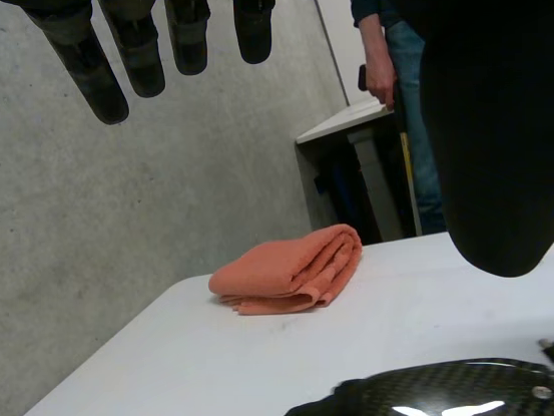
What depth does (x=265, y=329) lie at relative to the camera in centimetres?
56.7

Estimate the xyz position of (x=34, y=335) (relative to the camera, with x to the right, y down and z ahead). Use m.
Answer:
(-0.397, 0.208, 0.625)

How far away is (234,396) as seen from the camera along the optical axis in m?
0.446

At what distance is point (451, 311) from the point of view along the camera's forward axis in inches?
18.15

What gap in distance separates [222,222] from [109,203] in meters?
0.398

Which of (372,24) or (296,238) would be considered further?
(296,238)

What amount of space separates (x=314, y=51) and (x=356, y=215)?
3.351 feet

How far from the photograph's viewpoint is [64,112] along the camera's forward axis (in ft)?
2.509

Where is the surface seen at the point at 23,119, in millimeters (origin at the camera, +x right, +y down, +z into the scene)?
(-453, -158, 688)

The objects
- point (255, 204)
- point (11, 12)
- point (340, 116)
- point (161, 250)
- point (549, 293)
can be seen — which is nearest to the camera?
point (549, 293)

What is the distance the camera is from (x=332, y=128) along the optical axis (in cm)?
170.1

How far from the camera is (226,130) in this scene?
1.283 meters

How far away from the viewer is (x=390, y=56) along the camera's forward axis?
3.355ft

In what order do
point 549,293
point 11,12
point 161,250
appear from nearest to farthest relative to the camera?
point 549,293, point 11,12, point 161,250

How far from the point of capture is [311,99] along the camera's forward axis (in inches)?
82.41

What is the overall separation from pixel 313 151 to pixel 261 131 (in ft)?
1.656

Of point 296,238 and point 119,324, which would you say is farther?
point 296,238

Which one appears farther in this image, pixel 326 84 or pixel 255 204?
pixel 326 84

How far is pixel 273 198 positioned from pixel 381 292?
37.45 inches

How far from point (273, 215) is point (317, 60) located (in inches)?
50.37

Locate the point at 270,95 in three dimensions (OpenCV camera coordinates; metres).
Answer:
(-0.026, -0.469, 1.649)

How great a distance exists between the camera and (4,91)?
66.8cm

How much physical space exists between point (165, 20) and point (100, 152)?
512mm
